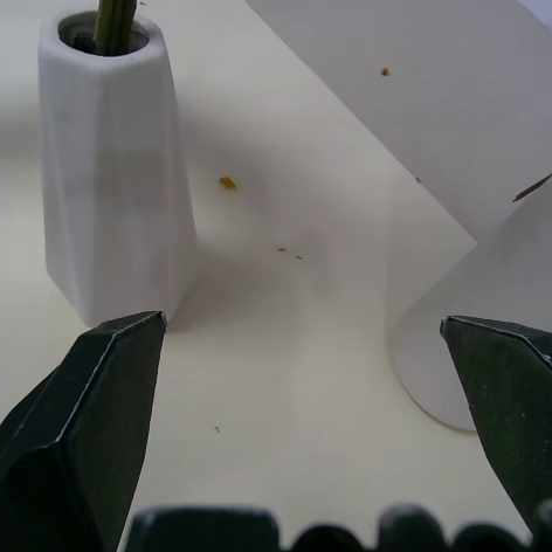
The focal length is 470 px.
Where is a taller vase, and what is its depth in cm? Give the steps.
Pixel: (116, 199)
Edge pixels: (44, 170), (184, 163)
Span in the image = sqrt((184 - 44)^2 + (170 - 163)^2) = 140 px
True span ≈ 5.6 cm
Distance from the camera = focal length * true span / span in the image = 470 * 5.6 / 140 = 18.8 cm
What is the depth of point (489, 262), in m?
0.20
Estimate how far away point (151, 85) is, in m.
0.16
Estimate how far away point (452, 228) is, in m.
0.37
